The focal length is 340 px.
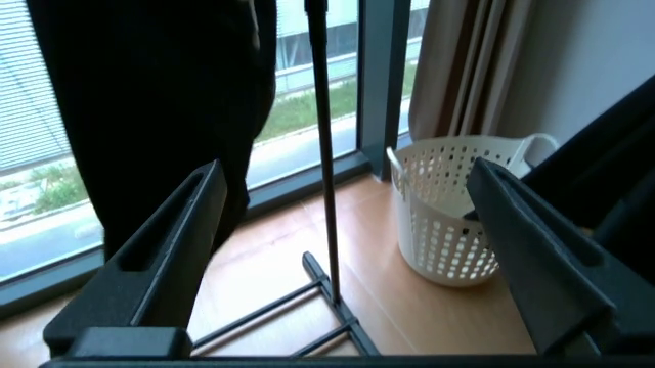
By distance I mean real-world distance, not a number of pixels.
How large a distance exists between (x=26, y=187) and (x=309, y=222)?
878 millimetres

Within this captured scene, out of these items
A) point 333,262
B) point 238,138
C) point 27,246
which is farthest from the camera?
point 27,246

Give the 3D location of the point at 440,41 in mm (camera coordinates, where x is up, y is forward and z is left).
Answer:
(507, 1138, -410)

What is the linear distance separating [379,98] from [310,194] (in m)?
0.468

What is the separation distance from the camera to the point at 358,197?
1.369 meters

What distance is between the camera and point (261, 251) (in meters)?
1.170

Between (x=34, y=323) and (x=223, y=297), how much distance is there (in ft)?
1.783

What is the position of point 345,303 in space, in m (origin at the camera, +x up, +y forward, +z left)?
(-0.346, 0.998, -0.070)

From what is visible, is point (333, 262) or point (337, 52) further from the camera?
point (337, 52)

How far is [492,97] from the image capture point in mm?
1171

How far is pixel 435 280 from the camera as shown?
1.013 m

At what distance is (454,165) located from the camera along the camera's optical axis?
1132 millimetres

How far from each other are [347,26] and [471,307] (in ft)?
3.292

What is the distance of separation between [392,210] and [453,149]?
33.9 centimetres

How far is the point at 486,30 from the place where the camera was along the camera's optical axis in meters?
1.047

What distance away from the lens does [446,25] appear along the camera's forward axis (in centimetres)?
110.0

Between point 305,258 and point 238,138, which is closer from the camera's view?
point 238,138

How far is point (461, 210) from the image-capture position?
120.6 cm

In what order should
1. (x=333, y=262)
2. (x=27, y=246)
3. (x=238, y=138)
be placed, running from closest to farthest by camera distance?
(x=238, y=138) → (x=333, y=262) → (x=27, y=246)

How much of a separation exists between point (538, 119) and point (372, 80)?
2.098ft

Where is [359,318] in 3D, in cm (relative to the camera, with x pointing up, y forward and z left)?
(-38.0, 96.6, -10.9)

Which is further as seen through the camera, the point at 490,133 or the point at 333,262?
the point at 490,133

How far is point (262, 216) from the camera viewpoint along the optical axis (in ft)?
4.293
